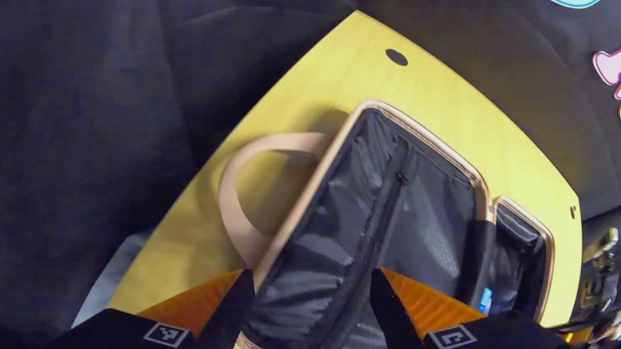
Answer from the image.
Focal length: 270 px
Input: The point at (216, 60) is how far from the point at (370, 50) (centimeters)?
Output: 32.5
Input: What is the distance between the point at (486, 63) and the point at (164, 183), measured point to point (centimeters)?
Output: 87.6
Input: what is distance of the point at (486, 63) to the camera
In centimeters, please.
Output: 45.8
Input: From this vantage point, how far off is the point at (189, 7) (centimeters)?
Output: 34.4
